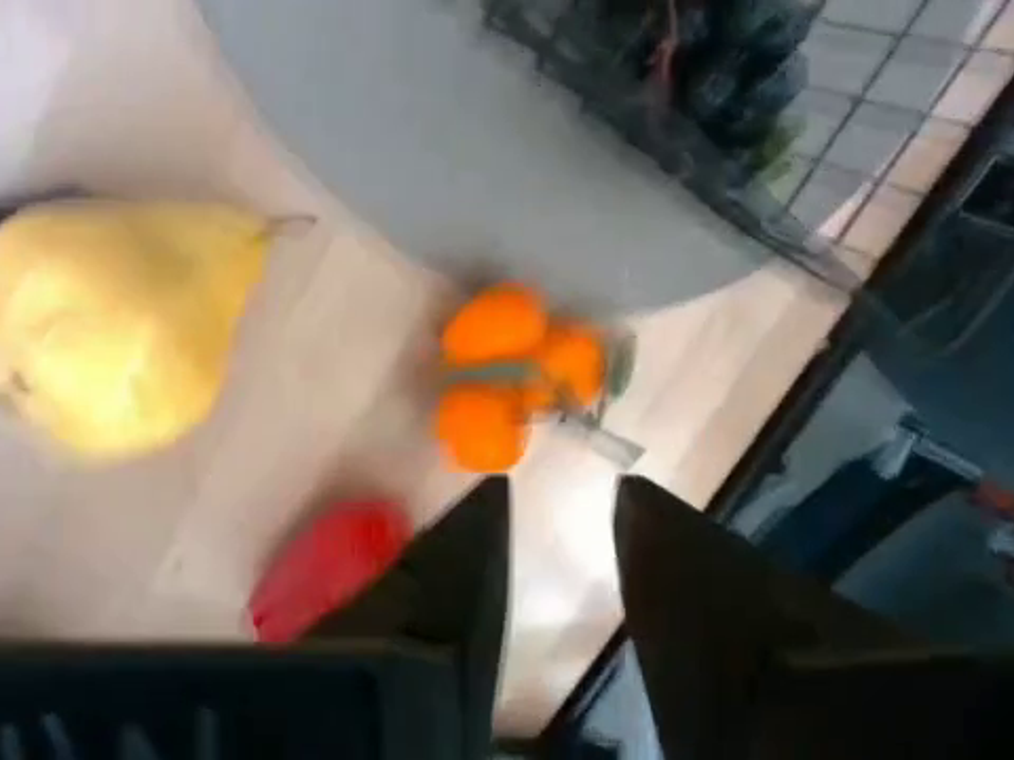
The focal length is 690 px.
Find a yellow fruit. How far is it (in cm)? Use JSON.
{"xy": [106, 281], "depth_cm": 19.1}
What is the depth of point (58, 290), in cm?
18.4
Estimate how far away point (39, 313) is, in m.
0.18
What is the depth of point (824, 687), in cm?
4.7
